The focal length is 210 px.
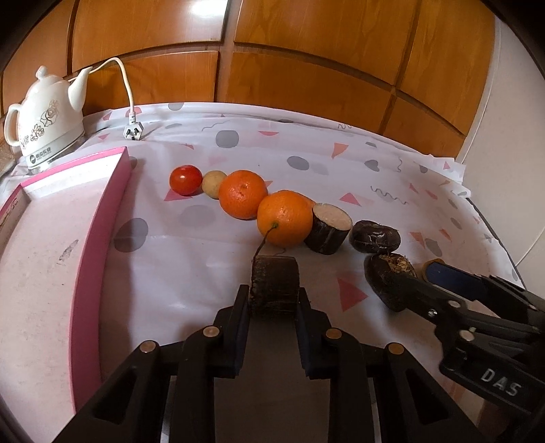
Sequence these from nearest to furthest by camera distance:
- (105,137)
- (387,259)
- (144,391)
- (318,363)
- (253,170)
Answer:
(144,391)
(318,363)
(387,259)
(253,170)
(105,137)

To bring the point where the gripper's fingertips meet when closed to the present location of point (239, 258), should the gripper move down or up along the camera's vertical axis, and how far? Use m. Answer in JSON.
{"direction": "up", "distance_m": 0.021}

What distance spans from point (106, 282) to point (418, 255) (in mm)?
275

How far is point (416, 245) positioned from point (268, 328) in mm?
189

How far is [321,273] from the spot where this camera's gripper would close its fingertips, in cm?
4.1

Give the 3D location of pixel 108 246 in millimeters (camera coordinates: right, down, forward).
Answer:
(-116, 6, 117)

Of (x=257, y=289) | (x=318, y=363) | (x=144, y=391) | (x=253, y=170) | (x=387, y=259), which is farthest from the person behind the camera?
(x=253, y=170)

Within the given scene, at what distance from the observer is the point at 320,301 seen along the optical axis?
129mm

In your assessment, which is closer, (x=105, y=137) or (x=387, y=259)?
(x=387, y=259)

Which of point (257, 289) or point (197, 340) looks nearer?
point (197, 340)

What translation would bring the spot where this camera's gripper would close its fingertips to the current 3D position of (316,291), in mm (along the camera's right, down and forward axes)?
(31, 1, 4)

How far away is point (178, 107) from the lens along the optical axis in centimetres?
30.3

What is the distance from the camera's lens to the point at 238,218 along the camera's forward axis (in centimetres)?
16.3

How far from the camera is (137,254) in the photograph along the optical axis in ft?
0.401

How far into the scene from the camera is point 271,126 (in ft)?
1.098

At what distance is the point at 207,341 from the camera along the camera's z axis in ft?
0.233

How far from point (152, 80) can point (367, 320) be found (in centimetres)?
50.3

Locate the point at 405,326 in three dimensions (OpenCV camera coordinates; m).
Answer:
(0.101, 0.066, 0.122)

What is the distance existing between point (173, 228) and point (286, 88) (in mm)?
369

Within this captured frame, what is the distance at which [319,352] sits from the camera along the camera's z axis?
70 millimetres

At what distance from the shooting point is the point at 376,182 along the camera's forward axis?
0.278 m

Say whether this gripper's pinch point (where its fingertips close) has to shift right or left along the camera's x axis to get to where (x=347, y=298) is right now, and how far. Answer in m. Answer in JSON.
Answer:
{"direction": "right", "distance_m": 0.054}

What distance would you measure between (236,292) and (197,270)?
0.094 ft

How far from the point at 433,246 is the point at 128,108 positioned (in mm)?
550

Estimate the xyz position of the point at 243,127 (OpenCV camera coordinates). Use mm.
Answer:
(-44, -180, 309)

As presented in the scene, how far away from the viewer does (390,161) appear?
308mm
